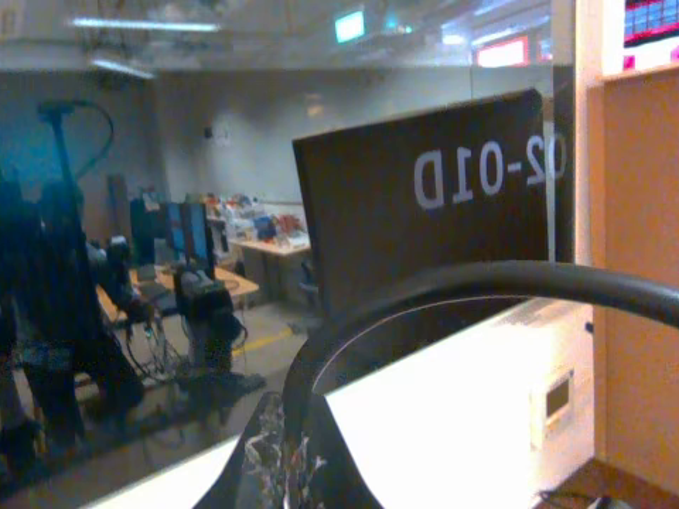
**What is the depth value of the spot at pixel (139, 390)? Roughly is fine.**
roughly 0.52 meters

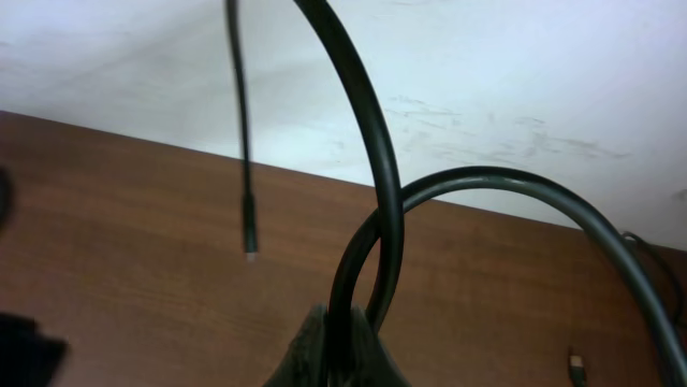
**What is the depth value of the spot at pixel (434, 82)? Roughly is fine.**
roughly 0.35 meters

